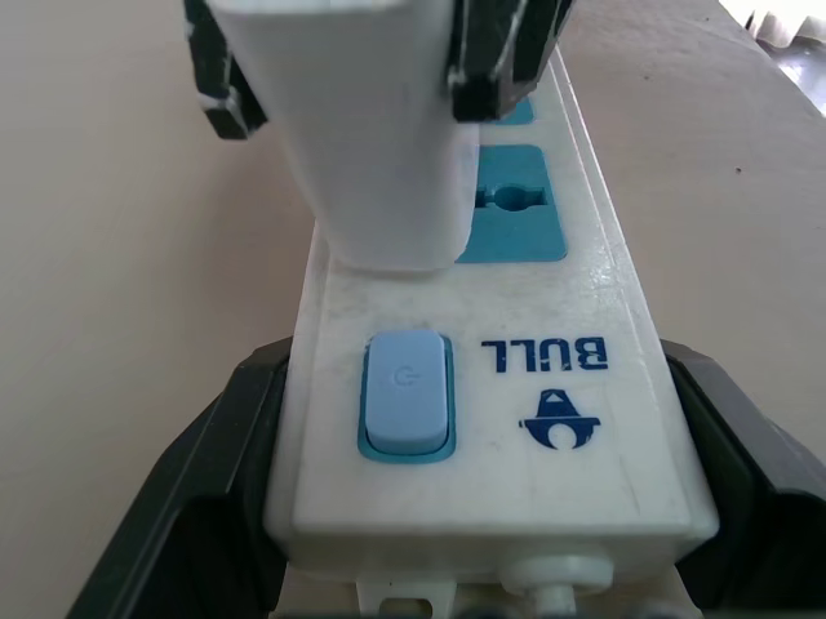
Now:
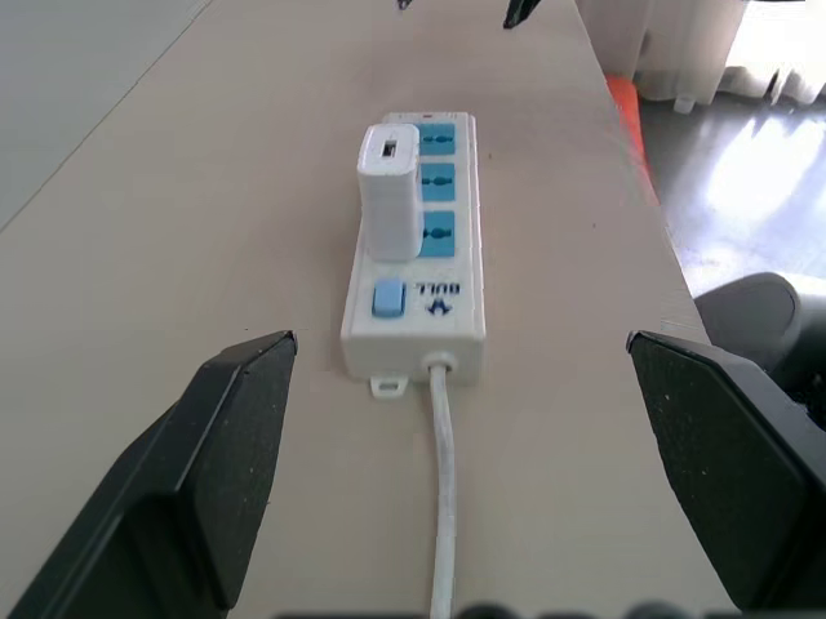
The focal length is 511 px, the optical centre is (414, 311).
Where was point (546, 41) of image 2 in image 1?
out of view
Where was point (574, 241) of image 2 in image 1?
[719, 248]
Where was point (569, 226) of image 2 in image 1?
[697, 217]
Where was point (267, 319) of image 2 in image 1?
[73, 490]
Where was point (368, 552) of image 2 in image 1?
out of view
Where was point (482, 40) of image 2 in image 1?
out of view
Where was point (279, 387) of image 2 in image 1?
on the gripper
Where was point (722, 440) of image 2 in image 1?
on the gripper
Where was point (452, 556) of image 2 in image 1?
out of view
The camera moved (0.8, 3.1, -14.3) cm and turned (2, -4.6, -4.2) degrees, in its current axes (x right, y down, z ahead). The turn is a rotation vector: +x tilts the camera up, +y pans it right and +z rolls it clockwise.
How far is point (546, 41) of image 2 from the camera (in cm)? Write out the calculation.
In image 1: out of view, so can't triangulate
Estimated depth ≈ 42.4 cm
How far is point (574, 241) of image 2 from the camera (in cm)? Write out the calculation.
In image 1: (719, 248)
Lens distortion: small
Corrected for the turn = (719, 248) rotated by (-2, 4.6, 4.2) degrees = (780, 288)
Parallax in x = 780 − 574 = 206 px
Pixels from centre = 780 − 414 = 366 px
Depth = (focal length × move right − pixels from centre × move ahead) / parallax = (511 × 0.8 − 366 × (-14.3)) / 206 = (408.8 − (-5233.8)) / 206 = 5642.6 / 206 = 27.4 cm
